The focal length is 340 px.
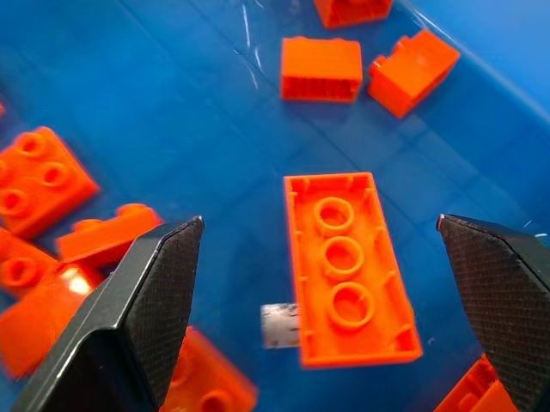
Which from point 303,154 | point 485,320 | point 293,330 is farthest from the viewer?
point 303,154

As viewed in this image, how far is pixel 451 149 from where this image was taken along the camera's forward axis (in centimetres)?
14.6

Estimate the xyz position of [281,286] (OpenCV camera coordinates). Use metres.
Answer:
(0.004, 0.029, 0.123)

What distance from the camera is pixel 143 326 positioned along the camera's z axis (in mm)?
63

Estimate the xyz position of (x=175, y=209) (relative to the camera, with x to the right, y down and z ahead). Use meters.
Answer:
(-0.038, 0.001, 0.135)

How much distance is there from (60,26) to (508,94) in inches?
8.58

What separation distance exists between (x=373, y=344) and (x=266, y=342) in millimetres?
36

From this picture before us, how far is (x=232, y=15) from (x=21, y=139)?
113 millimetres

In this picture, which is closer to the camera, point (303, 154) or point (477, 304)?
point (477, 304)

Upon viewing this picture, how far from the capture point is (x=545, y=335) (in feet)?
0.204

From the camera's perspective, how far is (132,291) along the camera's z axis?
6.4 cm

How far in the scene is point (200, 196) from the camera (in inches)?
5.40

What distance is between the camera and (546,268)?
0.067 m

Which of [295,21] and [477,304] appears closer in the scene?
[477,304]

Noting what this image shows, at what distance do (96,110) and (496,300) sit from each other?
6.39 inches

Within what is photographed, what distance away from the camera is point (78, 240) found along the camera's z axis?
0.376ft

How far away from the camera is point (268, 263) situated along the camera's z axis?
0.126m

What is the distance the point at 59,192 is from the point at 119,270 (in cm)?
7.6

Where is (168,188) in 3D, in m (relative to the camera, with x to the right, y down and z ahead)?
(-0.041, -0.007, 0.138)

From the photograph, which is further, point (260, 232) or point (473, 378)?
point (260, 232)

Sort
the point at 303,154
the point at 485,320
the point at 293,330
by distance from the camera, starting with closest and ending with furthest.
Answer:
the point at 485,320 < the point at 293,330 < the point at 303,154

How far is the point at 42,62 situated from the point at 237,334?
15.5 centimetres

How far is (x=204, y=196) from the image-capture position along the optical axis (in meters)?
0.137
